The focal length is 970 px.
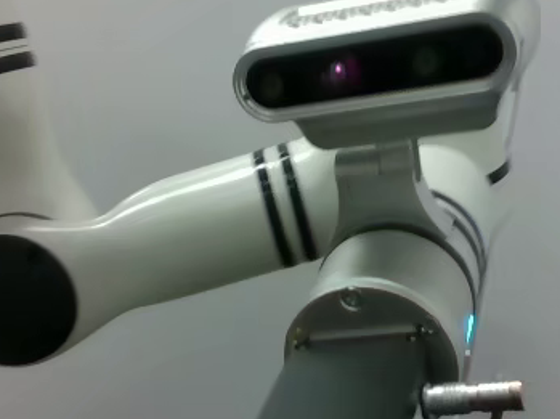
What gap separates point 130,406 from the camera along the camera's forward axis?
29.62 inches

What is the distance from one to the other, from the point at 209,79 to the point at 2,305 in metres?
0.31

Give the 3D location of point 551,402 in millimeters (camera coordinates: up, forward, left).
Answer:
(-145, 715, -204)

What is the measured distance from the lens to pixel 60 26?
735 mm

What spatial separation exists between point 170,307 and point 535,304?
0.28m

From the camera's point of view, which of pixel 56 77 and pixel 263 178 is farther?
pixel 56 77

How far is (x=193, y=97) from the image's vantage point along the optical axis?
72.2 centimetres

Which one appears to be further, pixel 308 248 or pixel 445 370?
pixel 308 248

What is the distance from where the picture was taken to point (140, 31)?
0.72 metres

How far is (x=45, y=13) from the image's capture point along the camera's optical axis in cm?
73.6

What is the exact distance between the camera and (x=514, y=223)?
706 millimetres

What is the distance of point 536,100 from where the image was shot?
2.289 feet

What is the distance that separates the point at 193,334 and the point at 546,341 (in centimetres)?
26.7

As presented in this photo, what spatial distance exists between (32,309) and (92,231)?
0.04m

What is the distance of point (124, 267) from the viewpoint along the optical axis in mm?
470

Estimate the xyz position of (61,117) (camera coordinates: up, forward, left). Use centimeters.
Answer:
(6.7, 73.8, 16.1)

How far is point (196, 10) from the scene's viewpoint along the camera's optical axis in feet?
2.35

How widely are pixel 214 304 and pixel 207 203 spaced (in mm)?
281

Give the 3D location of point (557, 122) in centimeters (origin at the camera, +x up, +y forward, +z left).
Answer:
(6.3, 69.7, -20.1)

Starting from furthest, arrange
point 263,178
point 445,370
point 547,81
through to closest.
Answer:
point 547,81 → point 263,178 → point 445,370

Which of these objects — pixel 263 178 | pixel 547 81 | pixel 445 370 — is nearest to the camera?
pixel 445 370

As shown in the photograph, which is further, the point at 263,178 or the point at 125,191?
the point at 125,191

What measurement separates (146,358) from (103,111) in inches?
7.44
